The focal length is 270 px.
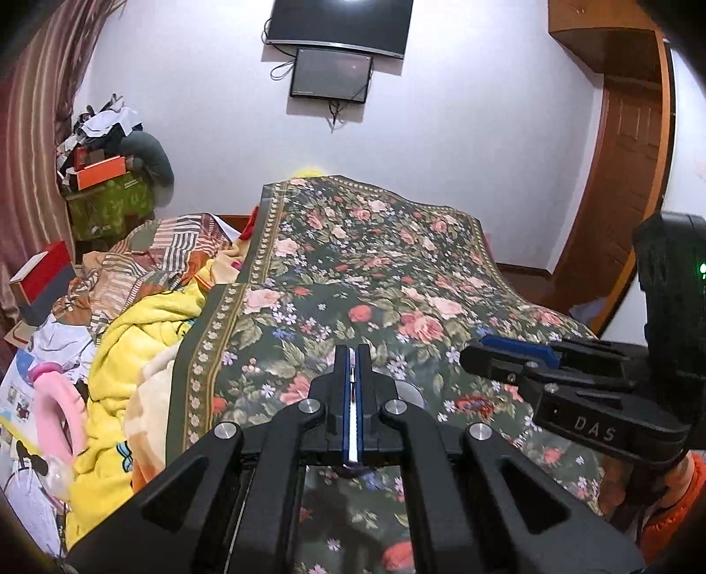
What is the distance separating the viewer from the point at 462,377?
0.927ft

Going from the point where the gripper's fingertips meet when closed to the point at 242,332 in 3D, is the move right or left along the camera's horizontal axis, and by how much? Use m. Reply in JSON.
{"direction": "left", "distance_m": 0.128}

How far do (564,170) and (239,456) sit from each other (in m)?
2.425

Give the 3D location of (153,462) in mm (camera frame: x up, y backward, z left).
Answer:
(-180, -172, 203)

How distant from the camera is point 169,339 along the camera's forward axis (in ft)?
1.075

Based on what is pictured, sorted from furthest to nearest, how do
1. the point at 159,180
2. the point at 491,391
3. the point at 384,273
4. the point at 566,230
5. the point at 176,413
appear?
the point at 566,230, the point at 159,180, the point at 384,273, the point at 491,391, the point at 176,413

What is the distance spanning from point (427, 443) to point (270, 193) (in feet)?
2.289

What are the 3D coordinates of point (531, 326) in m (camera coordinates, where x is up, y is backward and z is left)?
(-0.067, -0.366, -0.284)

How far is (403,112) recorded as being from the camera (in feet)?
4.182

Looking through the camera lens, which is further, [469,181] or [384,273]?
[469,181]

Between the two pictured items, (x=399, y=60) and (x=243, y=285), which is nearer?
(x=243, y=285)

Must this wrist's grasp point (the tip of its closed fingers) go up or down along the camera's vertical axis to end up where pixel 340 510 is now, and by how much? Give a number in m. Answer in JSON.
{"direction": "down", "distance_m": 0.134}

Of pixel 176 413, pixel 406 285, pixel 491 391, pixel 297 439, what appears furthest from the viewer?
pixel 406 285

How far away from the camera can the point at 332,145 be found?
4.430ft

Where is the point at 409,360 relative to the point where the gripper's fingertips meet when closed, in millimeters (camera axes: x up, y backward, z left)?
(-49, -159, -61)

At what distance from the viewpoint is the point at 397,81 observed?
3.826ft

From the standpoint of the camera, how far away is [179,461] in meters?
0.049

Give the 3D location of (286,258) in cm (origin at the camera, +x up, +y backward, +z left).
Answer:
(5.2, -54.0, 13.9)

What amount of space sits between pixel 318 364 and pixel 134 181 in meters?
1.504

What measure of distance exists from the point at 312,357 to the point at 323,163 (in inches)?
53.37

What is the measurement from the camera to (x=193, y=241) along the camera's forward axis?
0.824 meters

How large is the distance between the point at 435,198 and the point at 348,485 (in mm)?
1661

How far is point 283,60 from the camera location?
1.032 meters

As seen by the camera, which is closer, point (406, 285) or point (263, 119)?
point (406, 285)

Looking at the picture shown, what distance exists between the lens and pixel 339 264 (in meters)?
0.600

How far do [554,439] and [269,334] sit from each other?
350 mm

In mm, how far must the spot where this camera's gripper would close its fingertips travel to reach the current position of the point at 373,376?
31
